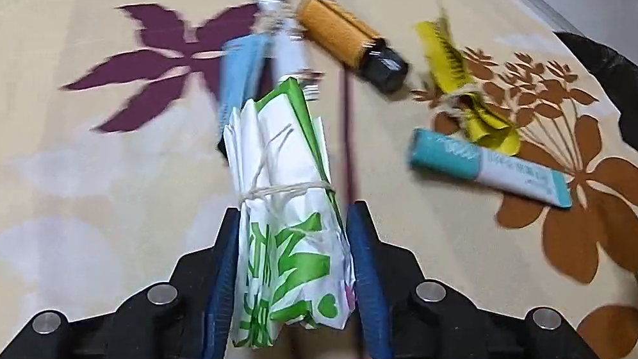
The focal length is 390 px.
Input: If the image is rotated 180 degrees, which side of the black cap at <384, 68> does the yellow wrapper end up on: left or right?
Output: Left
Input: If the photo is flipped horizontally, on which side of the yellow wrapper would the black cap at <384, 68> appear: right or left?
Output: Right
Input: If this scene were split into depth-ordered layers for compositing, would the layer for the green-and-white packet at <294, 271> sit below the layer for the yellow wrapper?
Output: No
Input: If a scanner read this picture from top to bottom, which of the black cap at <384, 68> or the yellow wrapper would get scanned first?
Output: The black cap
